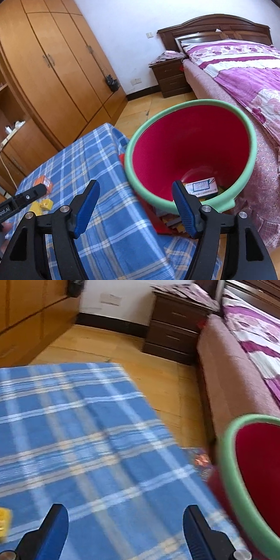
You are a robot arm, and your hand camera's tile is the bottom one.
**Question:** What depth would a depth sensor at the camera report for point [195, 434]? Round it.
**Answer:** 128 centimetres

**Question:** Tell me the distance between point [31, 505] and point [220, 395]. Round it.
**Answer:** 105 centimetres

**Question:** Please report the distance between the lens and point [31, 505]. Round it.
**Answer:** 20 centimetres

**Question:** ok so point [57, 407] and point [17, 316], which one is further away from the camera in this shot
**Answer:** Point [17, 316]

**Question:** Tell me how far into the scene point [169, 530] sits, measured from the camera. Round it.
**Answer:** 21 centimetres

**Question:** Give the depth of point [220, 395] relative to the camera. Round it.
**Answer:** 111 centimetres

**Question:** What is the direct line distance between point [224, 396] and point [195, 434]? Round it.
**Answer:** 30 centimetres

